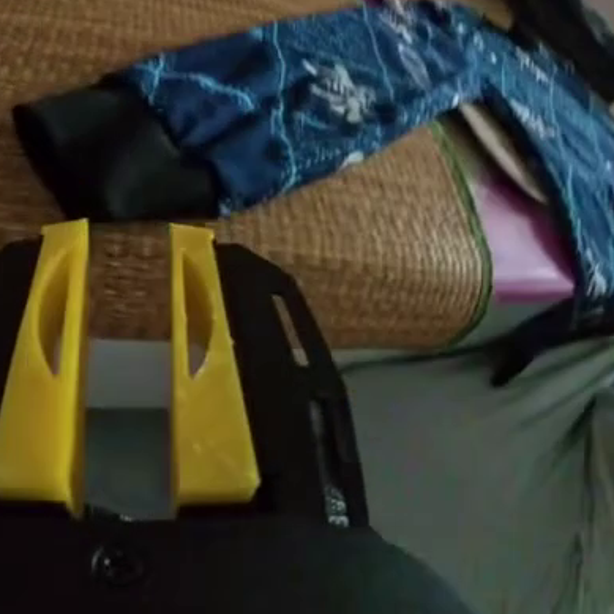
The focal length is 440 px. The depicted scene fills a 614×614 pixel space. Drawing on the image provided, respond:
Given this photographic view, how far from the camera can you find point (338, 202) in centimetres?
30.6

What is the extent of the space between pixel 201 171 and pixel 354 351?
0.561 ft

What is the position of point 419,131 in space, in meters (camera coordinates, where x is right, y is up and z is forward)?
(0.111, 0.153, 0.396)

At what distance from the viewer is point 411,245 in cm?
32.8

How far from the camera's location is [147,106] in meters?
0.238

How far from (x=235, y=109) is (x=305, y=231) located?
95mm

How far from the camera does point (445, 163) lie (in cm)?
39.1

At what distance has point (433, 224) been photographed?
0.350 metres

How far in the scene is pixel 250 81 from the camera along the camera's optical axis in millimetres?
299

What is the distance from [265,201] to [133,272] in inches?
3.76

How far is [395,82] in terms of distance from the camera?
0.404 m

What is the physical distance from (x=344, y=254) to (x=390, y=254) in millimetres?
40

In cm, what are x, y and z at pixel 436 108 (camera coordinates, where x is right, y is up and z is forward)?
(14.1, 18.8, 42.4)

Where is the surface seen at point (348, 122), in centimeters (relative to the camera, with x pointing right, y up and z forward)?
(3.8, 13.9, 33.3)

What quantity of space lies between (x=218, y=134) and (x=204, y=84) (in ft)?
0.158

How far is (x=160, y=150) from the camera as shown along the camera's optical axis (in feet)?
0.753

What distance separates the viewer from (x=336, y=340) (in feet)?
1.022

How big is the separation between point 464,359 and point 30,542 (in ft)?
2.007
